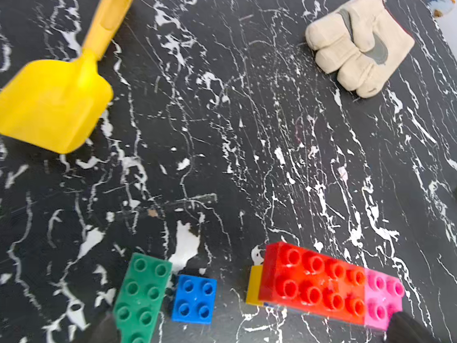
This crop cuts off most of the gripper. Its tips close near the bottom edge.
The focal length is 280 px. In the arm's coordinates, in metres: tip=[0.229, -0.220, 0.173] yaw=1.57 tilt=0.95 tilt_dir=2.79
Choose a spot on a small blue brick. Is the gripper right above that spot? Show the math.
Small blue brick: pixel (193, 306)
Going straight down, the gripper lands at: (177, 311)
Error right in the picture ~ 0.013 m
Error up in the picture ~ 0.003 m
Picture right, in the arm's axes = (cos(yaw), sin(yaw)) = (cos(1.57), sin(1.57)) = (0.001, 1.000)
Picture up, in the arm's axes = (-sin(yaw), cos(yaw)) = (-1.000, 0.001)
Move = error right * picture right + error up * picture up = 0.013 * (0.001, 1.000) + 0.003 * (-1.000, 0.001) = (-0.003, 0.013) m
Target = tip + move = (0.229, -0.220) + (-0.003, 0.013) = (0.226, -0.207) m
Length of the move = sqrt((-0.003)**2 + 0.013**2) = 0.013 m
Lined up (within 0.02 m)? 0.013 < 0.02, so yes
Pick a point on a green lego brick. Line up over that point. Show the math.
Green lego brick: pixel (138, 304)
Going straight down, the gripper lands at: (177, 311)
Error right in the picture ~ -0.029 m
Error up in the picture ~ 0.005 m
Picture right, in the arm's axes = (cos(yaw), sin(yaw)) = (cos(1.57), sin(1.57)) = (0.001, 1.000)
Picture up, in the arm's axes = (-sin(yaw), cos(yaw)) = (-1.000, 0.001)
Move = error right * picture right + error up * picture up = -0.029 * (0.001, 1.000) + 0.005 * (-1.000, 0.001) = (-0.005, -0.029) m
Target = tip + move = (0.229, -0.220) + (-0.005, -0.029) = (0.224, -0.249) m
Length of the move = sqrt((-0.005)**2 + (-0.029)**2) = 0.029 m
Lined up to begin with (within 0.02 m)? 0.029 >= 0.02, so no
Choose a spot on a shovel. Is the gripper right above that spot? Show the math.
Shovel: pixel (47, 108)
Going straight down, the gripper lands at: (177, 311)
Error right in the picture ~ -0.119 m
Error up in the picture ~ 0.145 m
Picture right, in the arm's axes = (cos(yaw), sin(yaw)) = (cos(1.57), sin(1.57)) = (0.001, 1.000)
Picture up, in the arm's axes = (-sin(yaw), cos(yaw)) = (-1.000, 0.001)
Move = error right * picture right + error up * picture up = -0.119 * (0.001, 1.000) + 0.145 * (-1.000, 0.001) = (-0.145, -0.119) m
Target = tip + move = (0.229, -0.220) + (-0.145, -0.119) = (0.084, -0.339) m
Length of the move = sqrt((-0.145)**2 + (-0.119)**2) = 0.188 m
Lined up (within 0.02 m)? 0.188 >= 0.02, so no
